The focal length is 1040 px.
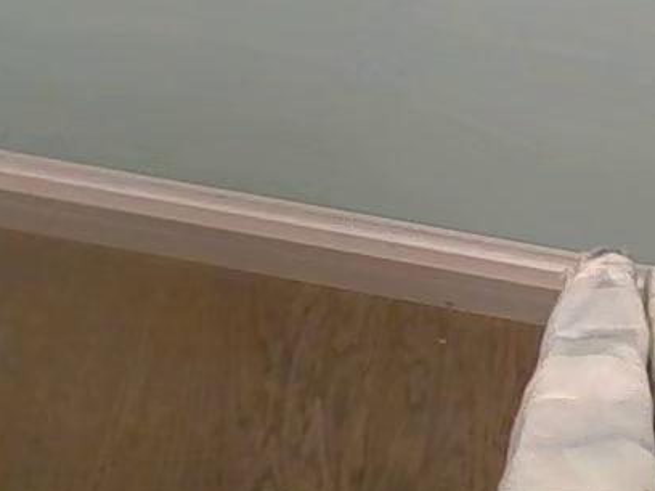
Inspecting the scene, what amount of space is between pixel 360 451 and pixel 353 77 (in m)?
0.264

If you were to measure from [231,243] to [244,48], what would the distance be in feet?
0.676

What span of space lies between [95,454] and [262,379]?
12.2cm

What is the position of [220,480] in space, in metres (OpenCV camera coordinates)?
(-0.071, 0.161, 0.720)

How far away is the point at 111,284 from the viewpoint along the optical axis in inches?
31.76

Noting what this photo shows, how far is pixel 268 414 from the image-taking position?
739 mm

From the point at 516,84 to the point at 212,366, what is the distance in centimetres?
32.4

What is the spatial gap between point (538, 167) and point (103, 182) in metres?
0.320

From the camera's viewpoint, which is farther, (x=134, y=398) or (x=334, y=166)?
(x=134, y=398)

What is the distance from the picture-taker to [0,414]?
2.506 feet

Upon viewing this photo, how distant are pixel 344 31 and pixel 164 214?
0.257 metres

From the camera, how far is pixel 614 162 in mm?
586

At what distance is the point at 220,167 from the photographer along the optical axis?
73.1 centimetres

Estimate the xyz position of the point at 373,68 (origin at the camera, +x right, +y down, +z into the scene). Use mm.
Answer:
(27, -97, 587)

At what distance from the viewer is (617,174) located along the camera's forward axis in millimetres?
595

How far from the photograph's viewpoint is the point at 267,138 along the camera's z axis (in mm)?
679

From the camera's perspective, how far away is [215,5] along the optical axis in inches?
22.86

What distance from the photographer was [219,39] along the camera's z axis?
60.7cm

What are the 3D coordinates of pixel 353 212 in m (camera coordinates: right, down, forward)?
(0.020, -0.022, 0.734)
